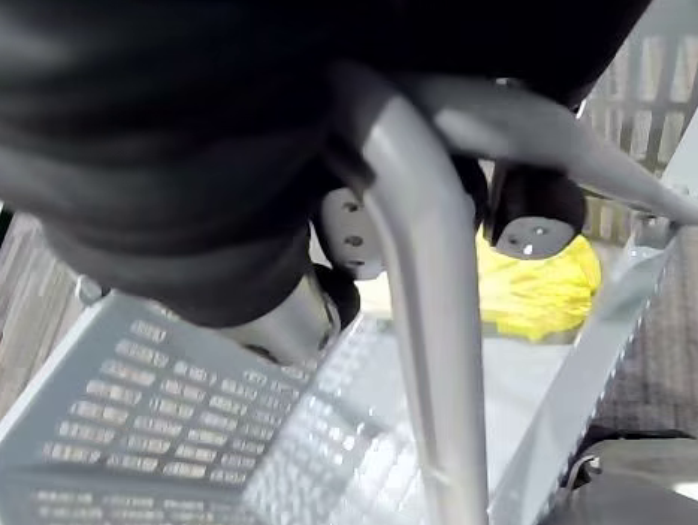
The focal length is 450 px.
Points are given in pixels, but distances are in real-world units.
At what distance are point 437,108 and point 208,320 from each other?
0.052m

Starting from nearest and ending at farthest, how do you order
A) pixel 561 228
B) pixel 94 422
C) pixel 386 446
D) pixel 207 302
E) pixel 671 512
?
1. pixel 207 302
2. pixel 561 228
3. pixel 671 512
4. pixel 94 422
5. pixel 386 446

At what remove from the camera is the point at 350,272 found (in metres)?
0.109

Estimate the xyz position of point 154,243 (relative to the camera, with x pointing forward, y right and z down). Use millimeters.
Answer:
(60, -26, -3)

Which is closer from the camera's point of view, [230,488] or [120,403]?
[120,403]

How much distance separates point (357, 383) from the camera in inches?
14.56

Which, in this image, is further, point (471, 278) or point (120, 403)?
point (120, 403)

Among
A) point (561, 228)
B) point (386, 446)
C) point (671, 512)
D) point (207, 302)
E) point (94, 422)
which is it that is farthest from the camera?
point (386, 446)

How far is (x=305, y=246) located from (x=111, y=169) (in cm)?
3.6

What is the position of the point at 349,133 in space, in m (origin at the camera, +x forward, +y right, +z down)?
(0.057, 0.000, -0.016)

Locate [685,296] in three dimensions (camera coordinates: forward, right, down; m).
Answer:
(0.513, 0.387, 0.040)

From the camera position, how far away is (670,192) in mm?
113

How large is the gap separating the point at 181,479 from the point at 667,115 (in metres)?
0.380

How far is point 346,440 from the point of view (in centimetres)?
35.7

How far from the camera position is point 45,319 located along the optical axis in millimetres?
1211

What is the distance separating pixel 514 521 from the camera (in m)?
0.160

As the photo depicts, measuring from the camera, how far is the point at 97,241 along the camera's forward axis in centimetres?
6.1

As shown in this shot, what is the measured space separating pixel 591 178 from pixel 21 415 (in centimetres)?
29.7

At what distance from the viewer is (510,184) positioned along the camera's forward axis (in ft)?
0.291

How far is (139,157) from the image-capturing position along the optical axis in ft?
0.169

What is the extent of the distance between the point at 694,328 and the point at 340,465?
429 millimetres
